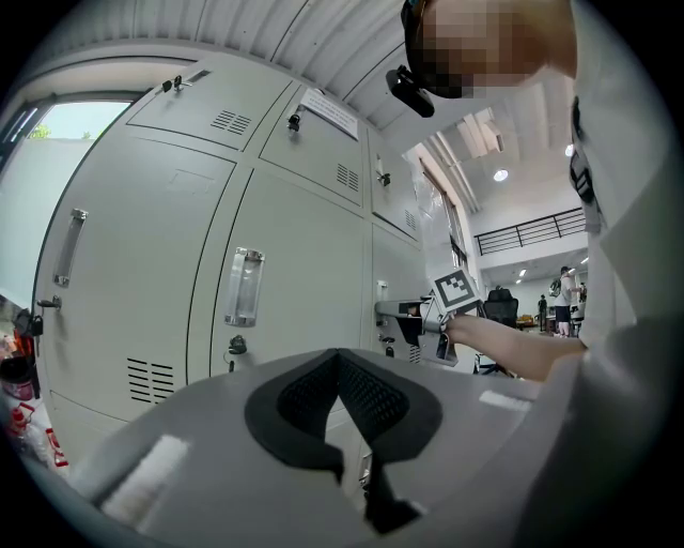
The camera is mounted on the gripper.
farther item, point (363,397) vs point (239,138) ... Point (239,138).
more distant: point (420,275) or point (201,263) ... Point (420,275).
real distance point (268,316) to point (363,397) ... 18.4 cm.
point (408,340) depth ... 31.9 cm.
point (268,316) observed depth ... 21.9 cm.
